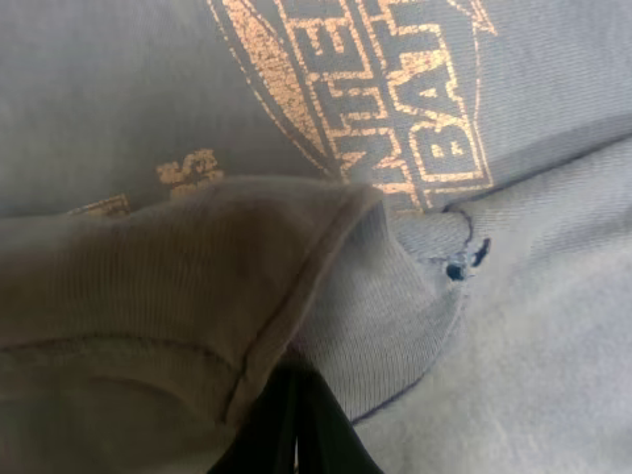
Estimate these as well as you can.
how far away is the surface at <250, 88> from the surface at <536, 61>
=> 64 mm
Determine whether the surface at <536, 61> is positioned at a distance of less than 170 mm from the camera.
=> Yes
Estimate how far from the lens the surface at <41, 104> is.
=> 82 mm
